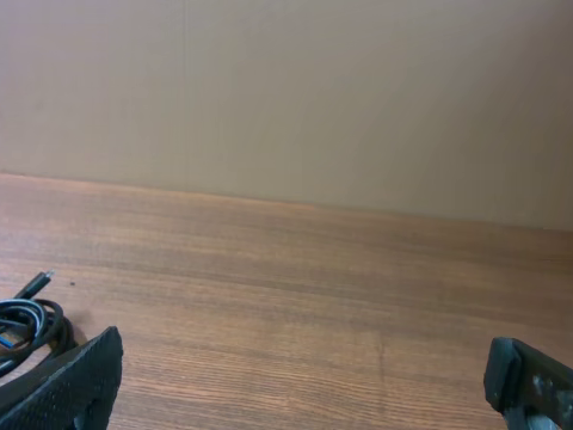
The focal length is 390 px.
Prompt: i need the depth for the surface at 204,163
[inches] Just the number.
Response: 25.0

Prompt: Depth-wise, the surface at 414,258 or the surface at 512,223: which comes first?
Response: surface at 414,258

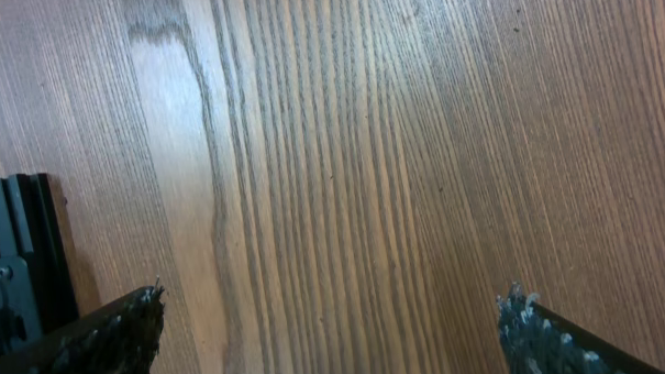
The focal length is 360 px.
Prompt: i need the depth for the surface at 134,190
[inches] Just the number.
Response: 9.0

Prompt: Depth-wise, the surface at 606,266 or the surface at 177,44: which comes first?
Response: surface at 606,266

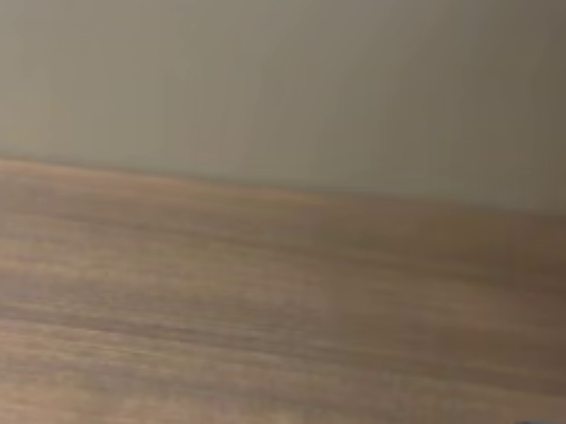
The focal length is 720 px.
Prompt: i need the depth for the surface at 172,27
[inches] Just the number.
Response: 22.8

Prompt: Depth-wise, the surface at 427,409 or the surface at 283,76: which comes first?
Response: surface at 427,409

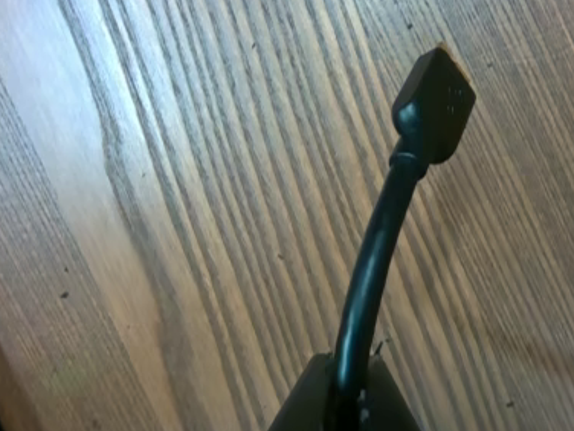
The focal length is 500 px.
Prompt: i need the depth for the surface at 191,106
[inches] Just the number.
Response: 8.0

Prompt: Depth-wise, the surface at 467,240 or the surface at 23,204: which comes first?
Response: surface at 467,240

